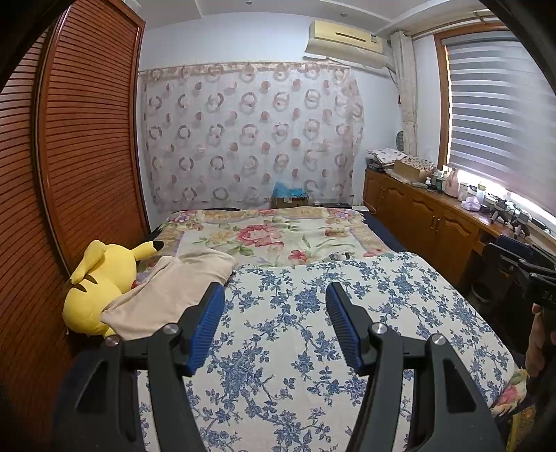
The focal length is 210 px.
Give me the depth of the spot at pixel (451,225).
~111.7cm

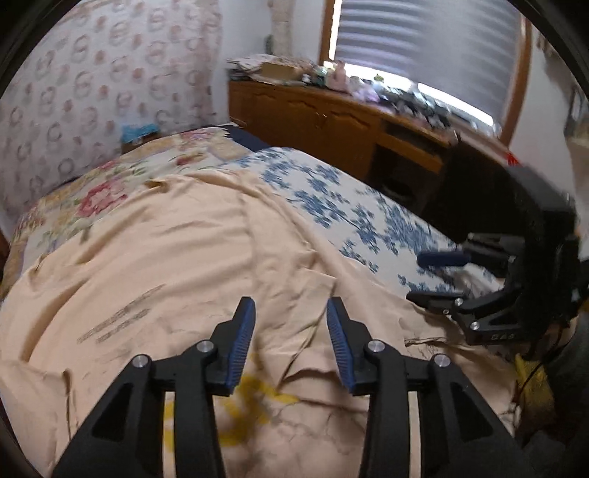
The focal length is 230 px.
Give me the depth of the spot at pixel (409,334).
~15.9cm

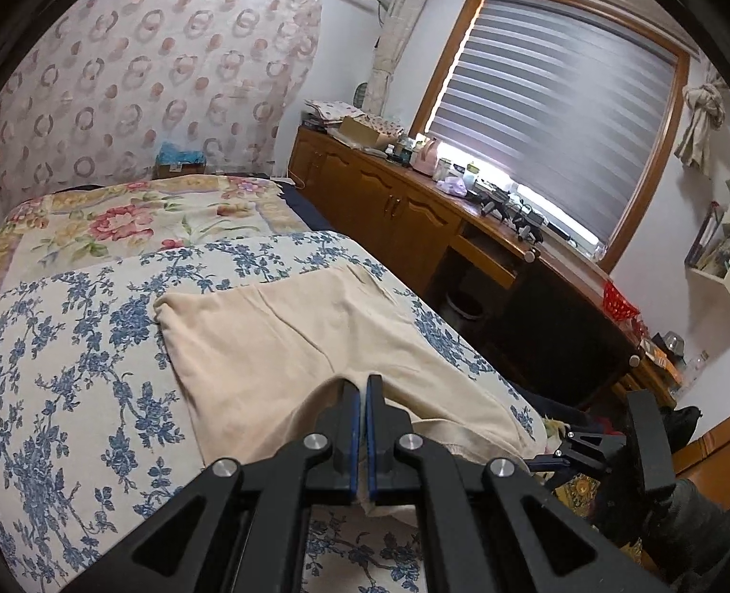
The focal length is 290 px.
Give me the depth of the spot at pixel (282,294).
~32.8cm

